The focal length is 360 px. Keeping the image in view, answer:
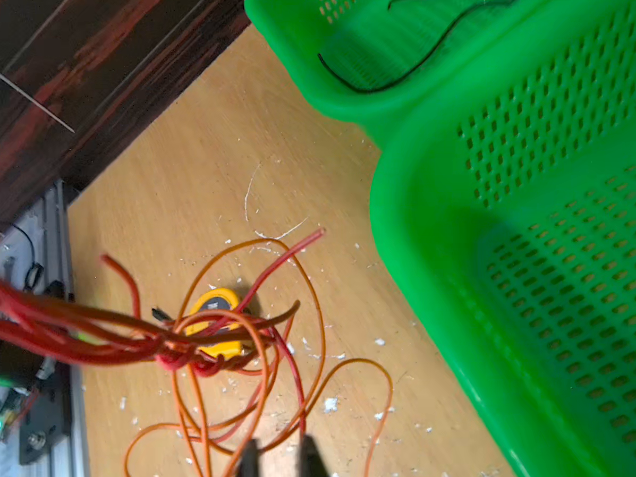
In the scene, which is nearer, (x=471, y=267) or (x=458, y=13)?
(x=471, y=267)

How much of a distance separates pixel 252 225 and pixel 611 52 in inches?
10.64

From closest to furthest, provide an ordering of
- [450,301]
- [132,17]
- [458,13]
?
[450,301] < [458,13] < [132,17]

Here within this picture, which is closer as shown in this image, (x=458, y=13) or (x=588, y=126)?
(x=588, y=126)

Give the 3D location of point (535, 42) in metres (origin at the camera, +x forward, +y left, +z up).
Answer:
(0.190, -0.103, 0.089)

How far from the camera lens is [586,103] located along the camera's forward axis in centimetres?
22.3

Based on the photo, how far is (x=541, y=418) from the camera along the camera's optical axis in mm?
129

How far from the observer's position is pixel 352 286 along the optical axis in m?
0.280

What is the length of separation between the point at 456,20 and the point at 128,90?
47.8 cm

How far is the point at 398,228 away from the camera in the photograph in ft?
0.574

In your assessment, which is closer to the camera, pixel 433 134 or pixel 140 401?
pixel 433 134

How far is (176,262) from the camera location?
37.3 cm

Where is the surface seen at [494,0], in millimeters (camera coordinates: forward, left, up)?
(330, -147, 189)

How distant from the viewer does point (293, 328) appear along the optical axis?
0.932ft

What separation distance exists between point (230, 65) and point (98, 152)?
0.287 metres

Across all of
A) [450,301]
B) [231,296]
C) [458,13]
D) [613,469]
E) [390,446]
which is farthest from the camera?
[458,13]

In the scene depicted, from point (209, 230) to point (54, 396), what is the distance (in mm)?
234

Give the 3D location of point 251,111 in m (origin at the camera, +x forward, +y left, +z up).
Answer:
(0.429, 0.083, 0.144)

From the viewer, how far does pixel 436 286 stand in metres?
0.156

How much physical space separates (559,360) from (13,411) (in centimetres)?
50.1

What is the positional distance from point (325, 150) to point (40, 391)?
0.390m

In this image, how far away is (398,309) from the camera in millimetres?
259

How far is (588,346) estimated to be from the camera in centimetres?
20.6
